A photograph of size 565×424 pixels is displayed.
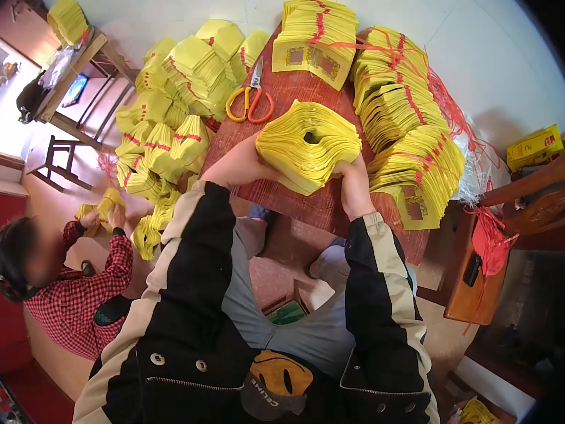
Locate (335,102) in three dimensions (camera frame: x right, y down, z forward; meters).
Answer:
(0.144, -0.285, 0.504)

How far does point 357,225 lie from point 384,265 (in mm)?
88

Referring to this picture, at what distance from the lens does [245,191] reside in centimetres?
47.5

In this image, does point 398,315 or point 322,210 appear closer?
point 398,315

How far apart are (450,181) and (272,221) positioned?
69.3 cm

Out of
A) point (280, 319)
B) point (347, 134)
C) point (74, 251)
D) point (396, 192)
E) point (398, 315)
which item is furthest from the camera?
point (74, 251)

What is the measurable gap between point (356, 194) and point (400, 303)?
0.687 feet

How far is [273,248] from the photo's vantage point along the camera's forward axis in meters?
0.94

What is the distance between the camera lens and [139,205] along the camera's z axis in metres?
0.93

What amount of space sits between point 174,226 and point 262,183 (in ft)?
0.74

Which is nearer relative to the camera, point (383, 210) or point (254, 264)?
point (383, 210)

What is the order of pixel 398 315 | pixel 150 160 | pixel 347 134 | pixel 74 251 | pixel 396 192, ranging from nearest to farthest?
1. pixel 398 315
2. pixel 347 134
3. pixel 396 192
4. pixel 150 160
5. pixel 74 251

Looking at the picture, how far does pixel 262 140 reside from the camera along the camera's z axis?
0.35m

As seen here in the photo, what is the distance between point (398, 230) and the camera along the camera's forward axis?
1.605 feet

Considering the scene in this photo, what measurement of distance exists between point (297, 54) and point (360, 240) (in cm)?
47.0

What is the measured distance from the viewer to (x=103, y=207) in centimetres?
70.7

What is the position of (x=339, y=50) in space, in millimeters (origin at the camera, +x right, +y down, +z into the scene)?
(139, -359, 375)

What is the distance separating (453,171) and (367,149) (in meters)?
0.23

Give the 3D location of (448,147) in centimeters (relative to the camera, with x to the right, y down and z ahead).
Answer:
(39.5, -14.9, 38.0)

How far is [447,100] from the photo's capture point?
486 millimetres

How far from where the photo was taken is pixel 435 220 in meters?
0.37

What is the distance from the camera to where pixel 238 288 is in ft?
1.36

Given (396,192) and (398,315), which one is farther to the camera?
(396,192)
